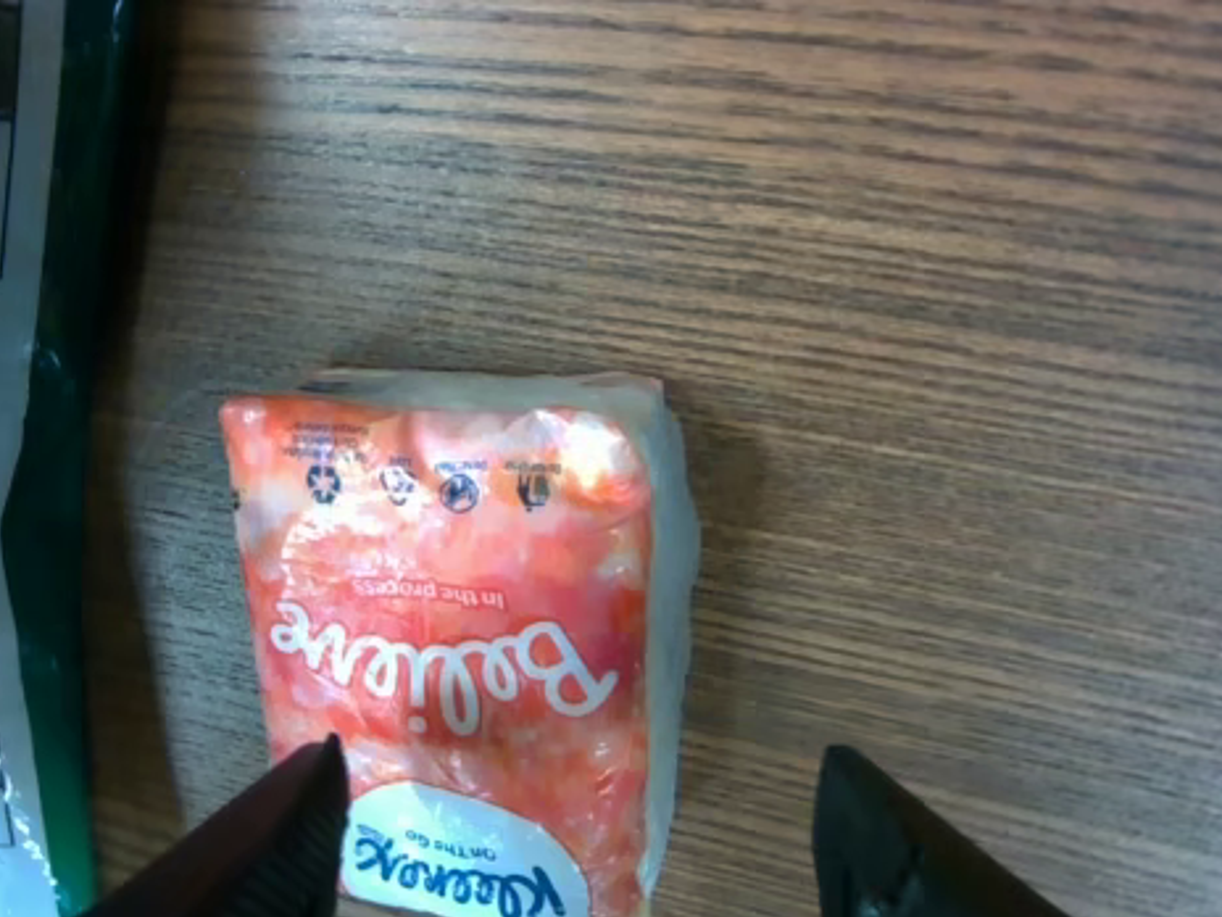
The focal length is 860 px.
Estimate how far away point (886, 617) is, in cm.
11.8
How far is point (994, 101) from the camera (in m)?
0.099
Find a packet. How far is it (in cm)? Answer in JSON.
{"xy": [467, 525], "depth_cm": 9.6}
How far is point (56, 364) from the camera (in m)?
0.125
